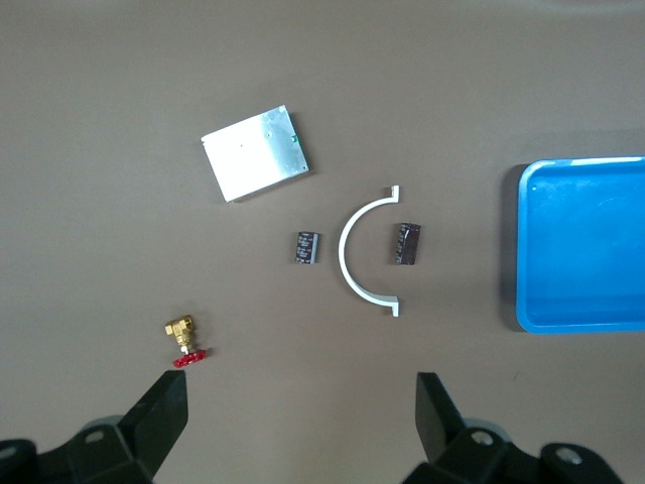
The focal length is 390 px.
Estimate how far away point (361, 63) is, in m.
0.583
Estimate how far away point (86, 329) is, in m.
0.637
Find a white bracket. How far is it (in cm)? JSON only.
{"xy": [390, 301], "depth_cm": 60.1}
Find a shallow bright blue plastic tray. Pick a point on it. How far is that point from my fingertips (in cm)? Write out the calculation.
Where the fingertips would meet: at (301, 394), depth ≈ 16.4 cm
Shallow bright blue plastic tray: at (581, 209), depth ≈ 60.2 cm
Forward = object depth - fingertip depth = 60.2 - 16.4 = 43.8 cm
Right of the fingertips ≈ 40.7 cm
Down from the fingertips ≈ -12.0 cm
Straight-line distance = √(forward² + right² + down²) = √(43.8² + 40.7² + (-12.0)²) = 61.0 cm
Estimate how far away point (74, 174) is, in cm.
60.7
